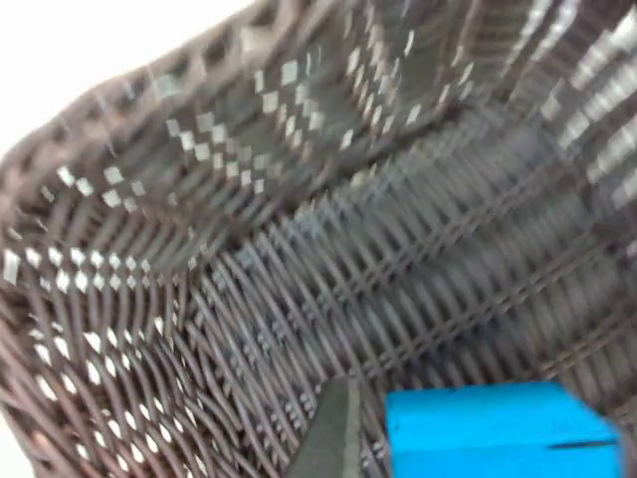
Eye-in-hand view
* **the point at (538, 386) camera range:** 7 in
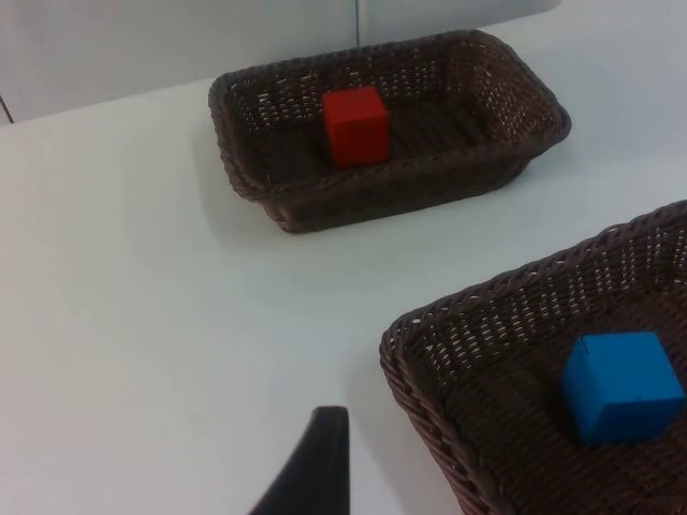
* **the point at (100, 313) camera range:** 21 in
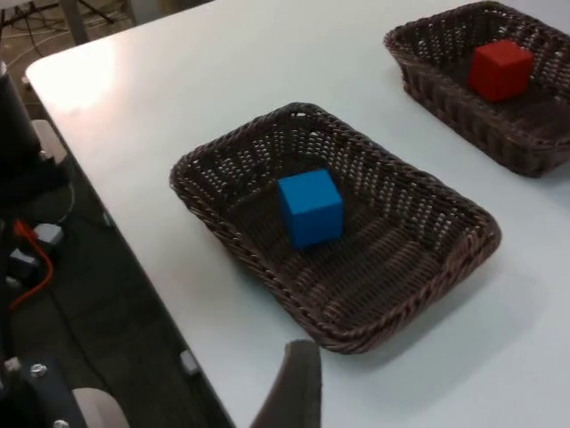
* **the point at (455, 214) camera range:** 19 in
